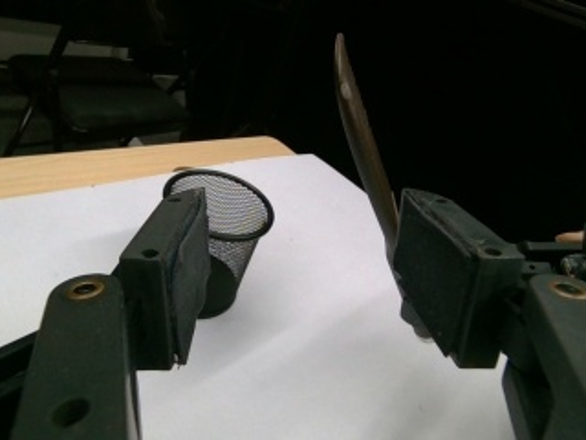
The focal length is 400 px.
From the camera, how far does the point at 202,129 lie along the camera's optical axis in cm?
154.3

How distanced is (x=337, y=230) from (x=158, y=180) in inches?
9.44

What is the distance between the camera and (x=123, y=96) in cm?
109.5

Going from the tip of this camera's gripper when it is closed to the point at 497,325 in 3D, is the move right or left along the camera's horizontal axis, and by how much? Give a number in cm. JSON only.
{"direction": "right", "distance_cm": 3.4}

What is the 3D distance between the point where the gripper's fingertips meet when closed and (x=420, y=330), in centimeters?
18.5

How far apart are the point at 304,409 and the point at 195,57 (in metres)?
1.10

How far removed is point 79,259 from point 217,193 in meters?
0.13

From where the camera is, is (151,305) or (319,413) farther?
(319,413)

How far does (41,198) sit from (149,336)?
0.38 meters

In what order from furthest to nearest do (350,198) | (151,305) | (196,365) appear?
1. (350,198)
2. (196,365)
3. (151,305)

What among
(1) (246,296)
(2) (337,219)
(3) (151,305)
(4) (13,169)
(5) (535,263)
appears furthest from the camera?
(2) (337,219)

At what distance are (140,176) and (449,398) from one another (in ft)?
1.40

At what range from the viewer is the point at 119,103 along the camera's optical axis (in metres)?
1.06

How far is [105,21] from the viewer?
84.7cm

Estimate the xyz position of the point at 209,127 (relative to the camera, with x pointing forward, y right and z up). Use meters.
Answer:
(1.538, -0.325, 0.360)

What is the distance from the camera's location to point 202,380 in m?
0.30

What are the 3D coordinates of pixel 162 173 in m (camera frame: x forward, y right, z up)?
(0.522, -0.174, 0.062)

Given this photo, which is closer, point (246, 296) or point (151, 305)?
point (151, 305)

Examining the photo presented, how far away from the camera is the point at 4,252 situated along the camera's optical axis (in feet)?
1.05

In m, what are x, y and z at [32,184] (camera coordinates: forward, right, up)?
(0.413, -0.280, 0.038)

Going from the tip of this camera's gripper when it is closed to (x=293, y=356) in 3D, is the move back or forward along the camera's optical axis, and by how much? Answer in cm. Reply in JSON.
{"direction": "forward", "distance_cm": 23.8}

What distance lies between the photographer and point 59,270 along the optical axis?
0.33m

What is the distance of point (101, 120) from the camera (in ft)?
3.23

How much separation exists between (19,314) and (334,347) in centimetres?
26.2

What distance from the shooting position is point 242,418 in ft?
0.94

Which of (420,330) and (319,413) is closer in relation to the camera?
(420,330)

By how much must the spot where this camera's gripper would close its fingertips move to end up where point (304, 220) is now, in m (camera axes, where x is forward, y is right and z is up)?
(0.416, 0.010, 0.001)
